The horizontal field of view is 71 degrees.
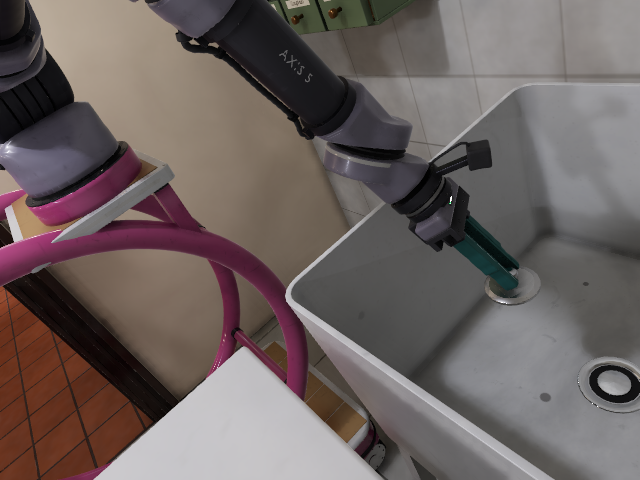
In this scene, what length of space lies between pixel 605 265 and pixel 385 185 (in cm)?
54.1

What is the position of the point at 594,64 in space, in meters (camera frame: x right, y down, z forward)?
(0.486, -0.311, 0.800)

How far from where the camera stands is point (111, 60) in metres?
1.278

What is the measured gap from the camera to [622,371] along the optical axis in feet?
2.144

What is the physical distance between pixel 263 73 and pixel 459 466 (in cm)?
44.3

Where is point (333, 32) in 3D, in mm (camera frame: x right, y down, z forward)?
(38, -580, 1263)

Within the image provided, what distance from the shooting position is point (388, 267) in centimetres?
68.5

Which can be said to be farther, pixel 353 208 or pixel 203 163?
pixel 353 208

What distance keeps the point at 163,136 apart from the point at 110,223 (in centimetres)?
80.2

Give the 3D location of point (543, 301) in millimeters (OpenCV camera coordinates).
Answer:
(392, 108, 793)

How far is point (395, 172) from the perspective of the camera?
1.602 feet

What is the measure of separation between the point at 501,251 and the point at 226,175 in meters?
1.183

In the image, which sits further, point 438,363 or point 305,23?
point 305,23

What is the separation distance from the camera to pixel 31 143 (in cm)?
63.5

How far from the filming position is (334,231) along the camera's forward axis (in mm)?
1957

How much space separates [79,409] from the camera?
6.257ft

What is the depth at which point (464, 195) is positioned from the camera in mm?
552

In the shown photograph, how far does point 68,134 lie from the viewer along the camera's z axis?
2.150ft

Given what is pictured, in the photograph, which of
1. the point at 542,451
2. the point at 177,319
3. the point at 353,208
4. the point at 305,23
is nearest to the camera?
the point at 542,451

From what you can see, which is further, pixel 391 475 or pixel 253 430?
pixel 391 475

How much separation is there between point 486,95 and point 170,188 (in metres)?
0.719

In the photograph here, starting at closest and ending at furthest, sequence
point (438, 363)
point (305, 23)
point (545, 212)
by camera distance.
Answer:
1. point (438, 363)
2. point (545, 212)
3. point (305, 23)

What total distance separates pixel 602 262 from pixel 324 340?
1.861 ft
